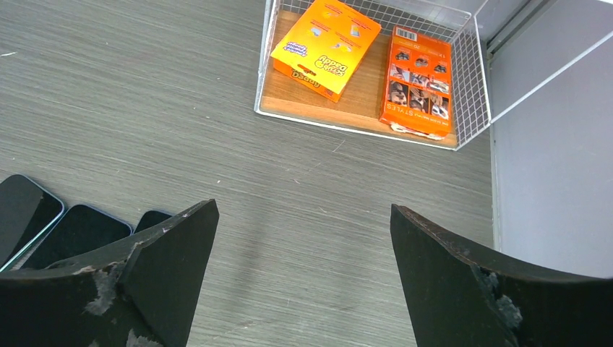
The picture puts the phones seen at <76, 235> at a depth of 12.6 inches.
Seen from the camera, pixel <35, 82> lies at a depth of 14.9 inches.
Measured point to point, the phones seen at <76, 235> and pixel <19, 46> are 10.6 inches apart.
